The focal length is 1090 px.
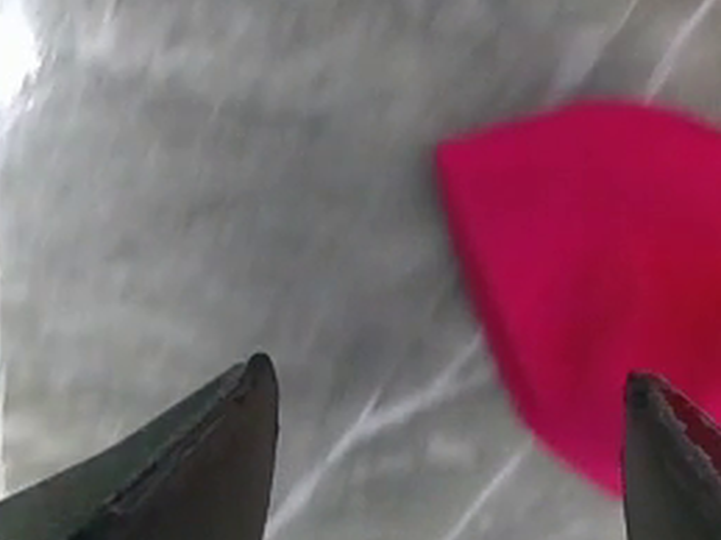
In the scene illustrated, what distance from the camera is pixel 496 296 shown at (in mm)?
172

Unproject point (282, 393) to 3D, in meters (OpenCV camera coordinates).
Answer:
(-0.012, 0.020, 0.181)

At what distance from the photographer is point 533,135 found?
6.41 inches

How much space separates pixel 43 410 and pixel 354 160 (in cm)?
6.3

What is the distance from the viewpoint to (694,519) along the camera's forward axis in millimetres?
95

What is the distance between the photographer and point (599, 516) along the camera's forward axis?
0.20 meters

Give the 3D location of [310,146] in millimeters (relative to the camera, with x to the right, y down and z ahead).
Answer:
(-7, -18, 162)

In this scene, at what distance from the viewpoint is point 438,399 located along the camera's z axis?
186 millimetres

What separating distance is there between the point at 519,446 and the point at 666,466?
8.3 centimetres

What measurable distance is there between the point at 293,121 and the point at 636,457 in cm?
6.8

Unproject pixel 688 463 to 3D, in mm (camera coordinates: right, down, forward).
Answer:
(33, 19, 105)

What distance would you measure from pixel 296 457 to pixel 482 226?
2.07 inches

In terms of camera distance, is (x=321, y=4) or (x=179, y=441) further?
(x=321, y=4)

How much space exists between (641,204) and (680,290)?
0.02m

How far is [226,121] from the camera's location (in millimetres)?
159

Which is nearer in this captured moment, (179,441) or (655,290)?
(179,441)

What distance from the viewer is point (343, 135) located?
16.2cm

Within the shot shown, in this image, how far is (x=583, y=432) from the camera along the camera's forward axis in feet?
0.61

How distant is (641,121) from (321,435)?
0.07 meters

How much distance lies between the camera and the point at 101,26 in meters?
0.15
